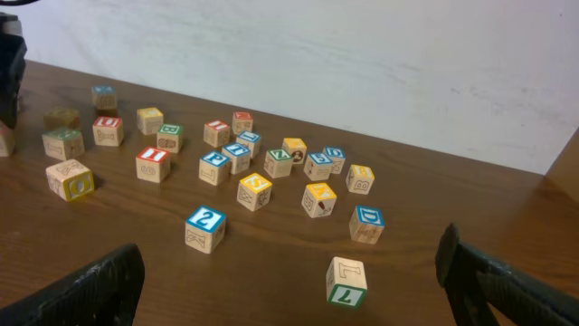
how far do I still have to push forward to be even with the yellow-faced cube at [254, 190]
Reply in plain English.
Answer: The remaining forward travel before the fingers are even with the yellow-faced cube at [254, 190] is 226 mm.
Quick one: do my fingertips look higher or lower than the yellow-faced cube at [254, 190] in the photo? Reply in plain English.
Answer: The fingertips are lower in the photo.
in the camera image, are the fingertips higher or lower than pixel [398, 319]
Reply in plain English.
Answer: In the camera image, the fingertips appear higher than pixel [398, 319].
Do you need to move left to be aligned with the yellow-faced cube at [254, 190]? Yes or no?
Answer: Yes
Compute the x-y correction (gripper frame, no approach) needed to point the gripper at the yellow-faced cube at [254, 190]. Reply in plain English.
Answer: The alignment correction needed for the yellow-faced cube at [254, 190] in gripper coordinates is 39 mm to the left and 102 mm down.
